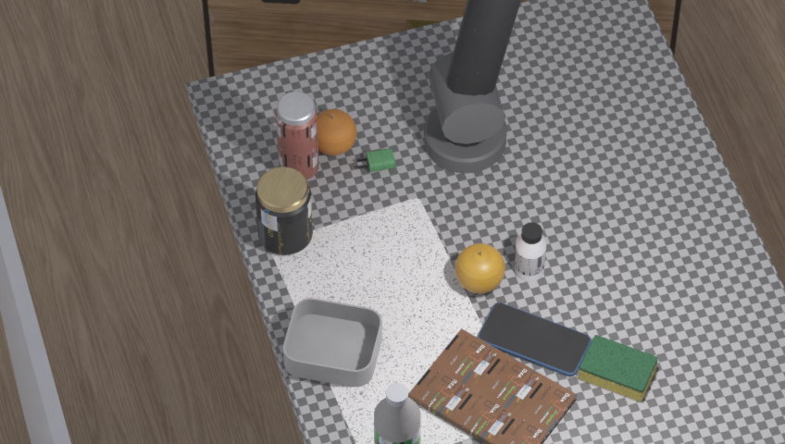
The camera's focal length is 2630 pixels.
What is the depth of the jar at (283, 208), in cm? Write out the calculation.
Actual size ~ 13.5 cm
Opposite edges: (281, 166), (287, 254)
Size in the image = sqrt((287 - 281)**2 + (254 - 166)**2) = 88 px
Depth = focal length * actual size / size in the image = 2630 * 13.5 / 88 = 403.5 cm
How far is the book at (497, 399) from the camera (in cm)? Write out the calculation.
Actual size ~ 19.9 cm
Opposite edges: (433, 363), (552, 431)
Size in the image = sqrt((552 - 433)**2 + (431 - 363)**2) = 137 px
Depth = focal length * actual size / size in the image = 2630 * 19.9 / 137 = 382.0 cm
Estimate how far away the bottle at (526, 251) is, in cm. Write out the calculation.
Actual size ~ 4.3 cm
Opposite edges: (516, 251), (545, 253)
Size in the image = sqrt((545 - 516)**2 + (253 - 251)**2) = 29 px
Depth = focal length * actual size / size in the image = 2630 * 4.3 / 29 = 390.0 cm
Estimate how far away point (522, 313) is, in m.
3.805
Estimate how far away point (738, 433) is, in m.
3.696
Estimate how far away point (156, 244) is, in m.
4.898
